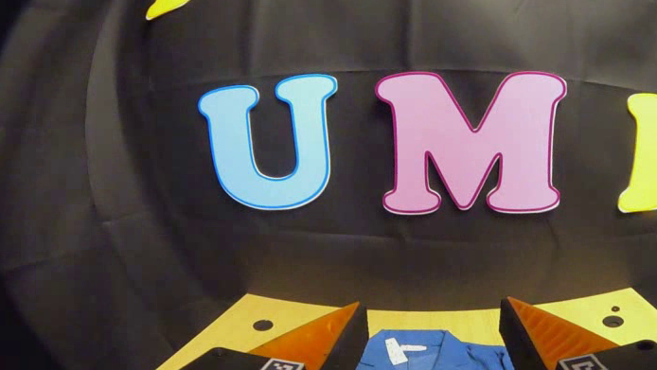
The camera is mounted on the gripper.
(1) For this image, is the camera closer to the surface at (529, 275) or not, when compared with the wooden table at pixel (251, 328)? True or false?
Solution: true
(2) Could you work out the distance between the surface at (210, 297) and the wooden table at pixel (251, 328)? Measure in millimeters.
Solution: About 294mm apart.
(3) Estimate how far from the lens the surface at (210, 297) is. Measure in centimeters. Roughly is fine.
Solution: 91cm.
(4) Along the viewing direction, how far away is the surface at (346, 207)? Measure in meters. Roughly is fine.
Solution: Depth: 0.65m.
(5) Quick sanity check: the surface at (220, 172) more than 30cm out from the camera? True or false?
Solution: true
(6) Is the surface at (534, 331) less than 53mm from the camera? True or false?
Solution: false
